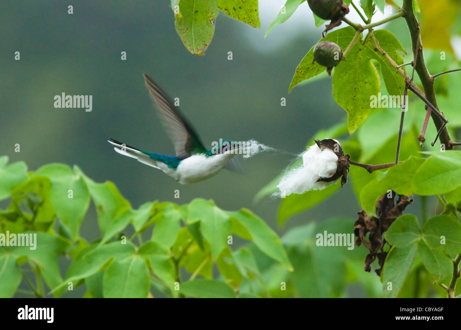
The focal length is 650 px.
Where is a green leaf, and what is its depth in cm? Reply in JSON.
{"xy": [95, 260], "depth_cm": 60.2}
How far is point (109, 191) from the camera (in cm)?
68.4
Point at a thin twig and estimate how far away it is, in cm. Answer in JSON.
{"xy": [401, 125], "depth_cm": 45.8}
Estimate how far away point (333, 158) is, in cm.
45.2
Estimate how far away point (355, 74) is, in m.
0.50
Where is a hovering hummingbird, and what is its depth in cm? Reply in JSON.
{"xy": [184, 146], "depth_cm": 58.9}
